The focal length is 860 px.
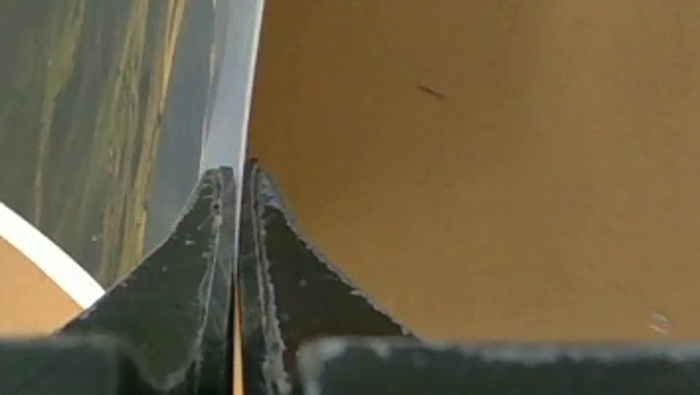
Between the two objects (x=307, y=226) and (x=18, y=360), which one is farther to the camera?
(x=307, y=226)

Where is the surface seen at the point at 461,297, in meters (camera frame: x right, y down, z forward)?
(0.035, 0.031, 0.285)

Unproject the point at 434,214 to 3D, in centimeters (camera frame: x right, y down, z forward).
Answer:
(2.7, 0.5, 29.2)

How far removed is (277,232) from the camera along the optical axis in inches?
4.37

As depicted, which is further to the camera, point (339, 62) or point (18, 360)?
point (339, 62)

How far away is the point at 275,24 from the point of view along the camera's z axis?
1.074 ft

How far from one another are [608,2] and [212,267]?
0.216 metres

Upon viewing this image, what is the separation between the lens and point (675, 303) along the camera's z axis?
0.856 feet

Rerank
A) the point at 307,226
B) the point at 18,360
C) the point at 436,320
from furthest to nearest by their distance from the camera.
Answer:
1. the point at 307,226
2. the point at 436,320
3. the point at 18,360

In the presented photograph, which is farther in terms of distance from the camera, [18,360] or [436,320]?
[436,320]

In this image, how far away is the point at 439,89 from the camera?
296 mm

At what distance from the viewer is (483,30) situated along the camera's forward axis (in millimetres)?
293

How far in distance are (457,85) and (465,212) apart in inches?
1.69

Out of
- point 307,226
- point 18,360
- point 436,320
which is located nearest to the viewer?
point 18,360

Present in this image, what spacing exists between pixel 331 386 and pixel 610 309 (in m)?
0.246

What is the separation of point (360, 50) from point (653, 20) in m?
0.098

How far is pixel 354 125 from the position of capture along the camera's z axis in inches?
12.13

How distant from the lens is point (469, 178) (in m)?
0.289

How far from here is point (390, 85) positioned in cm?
30.4

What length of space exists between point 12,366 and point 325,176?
0.278 m

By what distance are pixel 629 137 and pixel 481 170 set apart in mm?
46

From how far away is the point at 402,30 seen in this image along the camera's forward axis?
0.305 meters

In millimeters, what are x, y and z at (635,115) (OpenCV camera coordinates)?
(86, -26, 271)
